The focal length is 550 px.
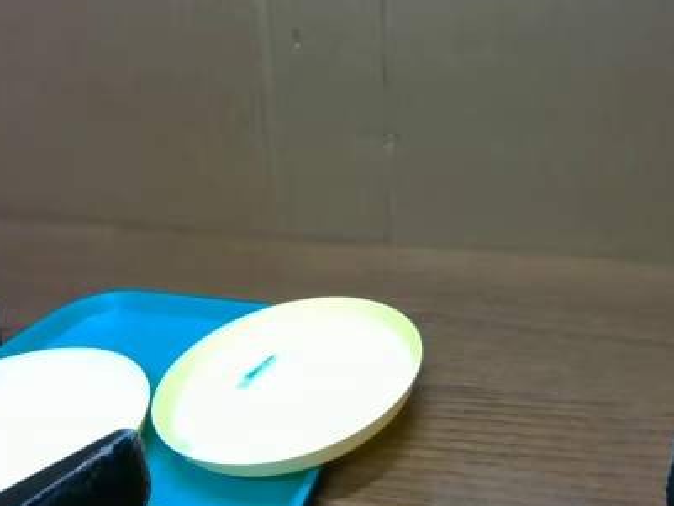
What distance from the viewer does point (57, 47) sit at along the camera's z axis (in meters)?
0.720

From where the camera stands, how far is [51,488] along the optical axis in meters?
0.076

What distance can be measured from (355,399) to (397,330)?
0.061m

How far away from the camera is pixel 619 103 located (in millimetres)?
507

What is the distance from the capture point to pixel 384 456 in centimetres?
34.1

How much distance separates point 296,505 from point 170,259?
1.356 ft

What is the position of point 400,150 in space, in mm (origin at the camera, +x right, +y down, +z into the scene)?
(73, -115, 608)

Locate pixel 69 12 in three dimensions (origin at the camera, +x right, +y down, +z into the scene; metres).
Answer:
(-0.315, -0.286, 0.693)

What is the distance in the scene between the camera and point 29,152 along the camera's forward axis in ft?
2.638

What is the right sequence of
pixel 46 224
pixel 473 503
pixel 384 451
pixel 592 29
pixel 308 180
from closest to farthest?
pixel 473 503
pixel 384 451
pixel 592 29
pixel 308 180
pixel 46 224

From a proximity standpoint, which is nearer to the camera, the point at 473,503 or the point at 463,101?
the point at 473,503

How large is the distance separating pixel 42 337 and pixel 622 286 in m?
0.537

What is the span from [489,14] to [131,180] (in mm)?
501

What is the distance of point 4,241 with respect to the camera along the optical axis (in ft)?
2.434

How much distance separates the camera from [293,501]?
0.992ft

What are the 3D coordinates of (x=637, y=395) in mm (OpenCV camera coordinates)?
(216, 103, 366)

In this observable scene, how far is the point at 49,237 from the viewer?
745 mm

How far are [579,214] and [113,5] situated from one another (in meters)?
0.582

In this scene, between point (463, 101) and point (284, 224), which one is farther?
point (284, 224)

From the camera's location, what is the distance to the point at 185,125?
696 millimetres

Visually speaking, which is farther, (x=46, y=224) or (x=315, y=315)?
(x=46, y=224)

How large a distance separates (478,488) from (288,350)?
18.7 centimetres

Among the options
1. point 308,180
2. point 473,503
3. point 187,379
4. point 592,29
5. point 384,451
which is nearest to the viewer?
point 473,503
